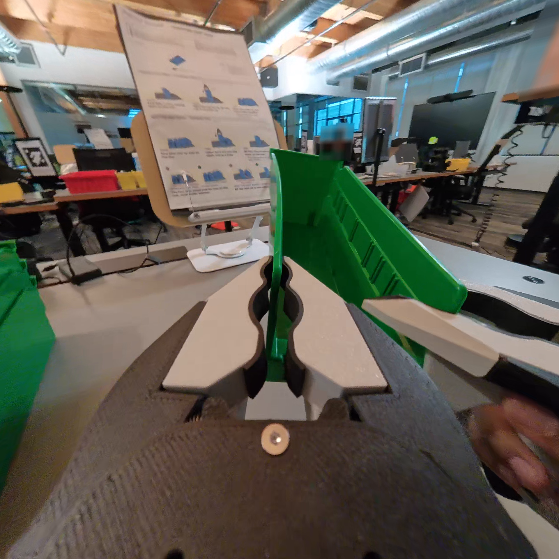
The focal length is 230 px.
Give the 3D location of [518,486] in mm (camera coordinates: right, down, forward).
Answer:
(137, 118, 134)

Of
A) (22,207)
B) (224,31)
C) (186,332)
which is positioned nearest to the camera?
(186,332)

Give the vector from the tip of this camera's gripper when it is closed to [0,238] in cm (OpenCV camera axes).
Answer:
(-165.4, -23.0, 123.9)

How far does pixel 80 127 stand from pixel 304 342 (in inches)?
191.40

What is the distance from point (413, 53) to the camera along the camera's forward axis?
16.291 ft

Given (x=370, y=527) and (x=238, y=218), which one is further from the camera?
(x=238, y=218)

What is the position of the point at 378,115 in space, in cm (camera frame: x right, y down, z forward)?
(54.9, -91.4, 130.7)

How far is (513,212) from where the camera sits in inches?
152.79

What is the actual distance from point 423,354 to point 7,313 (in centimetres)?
40.3

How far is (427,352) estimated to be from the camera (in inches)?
5.18

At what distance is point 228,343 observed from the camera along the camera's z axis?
0.077 metres

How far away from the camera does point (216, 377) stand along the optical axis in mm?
66

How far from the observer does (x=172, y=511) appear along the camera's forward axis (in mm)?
41

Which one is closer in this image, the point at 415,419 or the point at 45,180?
the point at 415,419

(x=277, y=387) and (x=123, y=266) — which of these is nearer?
(x=277, y=387)

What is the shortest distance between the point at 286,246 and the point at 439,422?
0.886 ft

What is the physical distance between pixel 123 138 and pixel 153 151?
15.459 ft

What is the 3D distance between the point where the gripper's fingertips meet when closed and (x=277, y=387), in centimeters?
19.9

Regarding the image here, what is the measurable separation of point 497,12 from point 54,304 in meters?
6.566

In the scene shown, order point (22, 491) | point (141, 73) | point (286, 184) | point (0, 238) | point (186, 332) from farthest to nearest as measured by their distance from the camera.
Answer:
point (0, 238), point (141, 73), point (286, 184), point (22, 491), point (186, 332)

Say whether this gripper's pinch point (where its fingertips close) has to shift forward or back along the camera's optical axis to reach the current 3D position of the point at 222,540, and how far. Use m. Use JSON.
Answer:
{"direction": "back", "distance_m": 0.115}

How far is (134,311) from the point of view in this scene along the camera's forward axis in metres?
0.433

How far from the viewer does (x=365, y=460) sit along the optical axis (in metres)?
0.047

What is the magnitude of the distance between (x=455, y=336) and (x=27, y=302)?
0.451 metres

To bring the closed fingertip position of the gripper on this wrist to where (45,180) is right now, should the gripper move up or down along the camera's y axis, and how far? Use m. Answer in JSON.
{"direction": "up", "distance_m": 0.884}

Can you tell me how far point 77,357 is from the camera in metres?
0.334

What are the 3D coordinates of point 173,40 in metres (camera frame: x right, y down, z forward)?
(-0.234, -0.531, 0.520)
